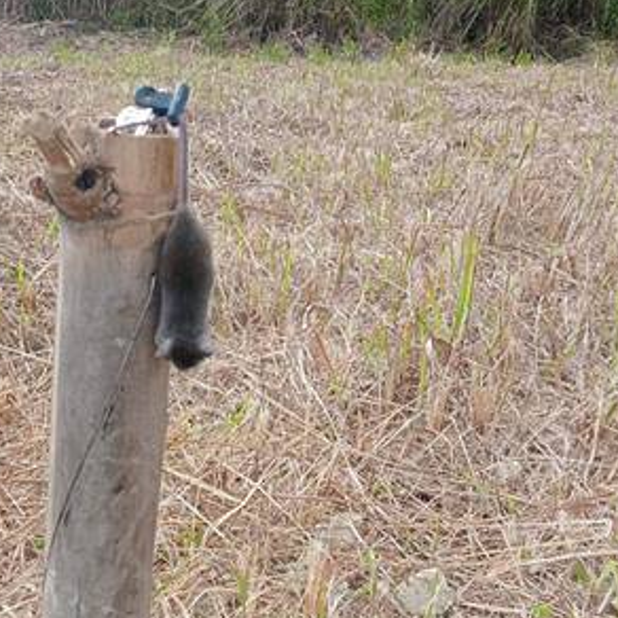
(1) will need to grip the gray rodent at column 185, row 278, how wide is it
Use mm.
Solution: About 32 mm.
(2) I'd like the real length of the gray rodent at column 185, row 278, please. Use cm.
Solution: About 14.5 cm.
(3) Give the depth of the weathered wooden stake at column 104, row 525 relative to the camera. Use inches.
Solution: About 40.2 in.
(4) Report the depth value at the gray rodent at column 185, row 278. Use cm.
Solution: About 94.5 cm.
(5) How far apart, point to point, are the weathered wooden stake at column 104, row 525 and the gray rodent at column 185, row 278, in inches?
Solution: About 6.8 in.
